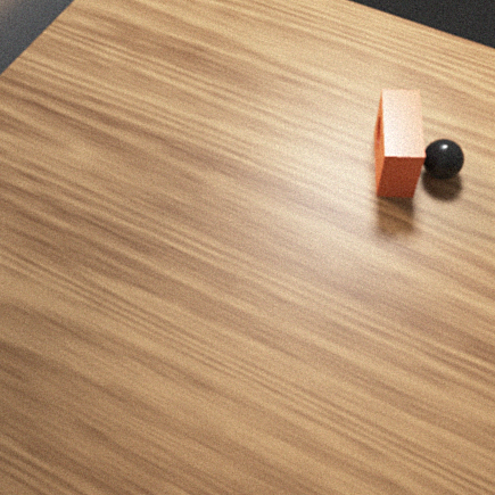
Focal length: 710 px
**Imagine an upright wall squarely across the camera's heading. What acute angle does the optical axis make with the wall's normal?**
About 59°.

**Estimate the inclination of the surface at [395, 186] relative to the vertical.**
About 0°.

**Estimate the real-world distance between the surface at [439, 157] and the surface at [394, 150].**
About 0.057 m.

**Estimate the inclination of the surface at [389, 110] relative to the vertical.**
About 89°.

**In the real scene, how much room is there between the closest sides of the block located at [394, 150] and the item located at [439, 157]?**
About 0.007 m.

